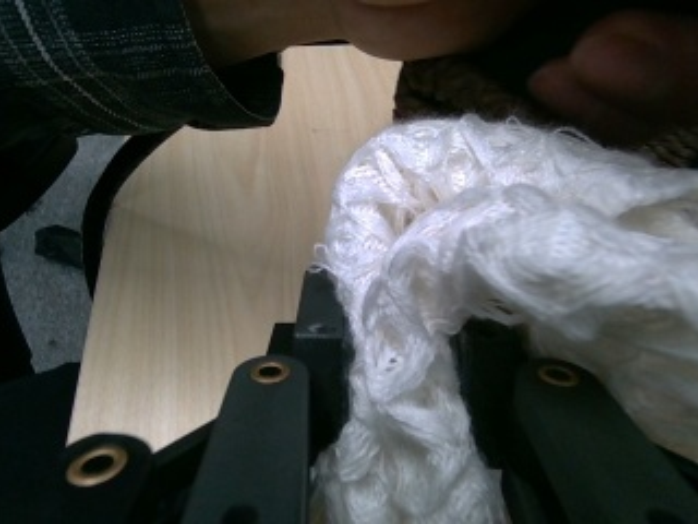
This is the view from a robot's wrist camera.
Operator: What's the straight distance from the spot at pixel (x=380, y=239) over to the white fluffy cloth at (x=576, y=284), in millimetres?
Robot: 32 mm
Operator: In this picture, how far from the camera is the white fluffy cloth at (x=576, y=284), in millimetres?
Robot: 63 mm
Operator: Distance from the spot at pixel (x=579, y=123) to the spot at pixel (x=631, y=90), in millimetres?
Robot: 15 mm
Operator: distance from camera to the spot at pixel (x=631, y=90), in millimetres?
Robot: 82 mm
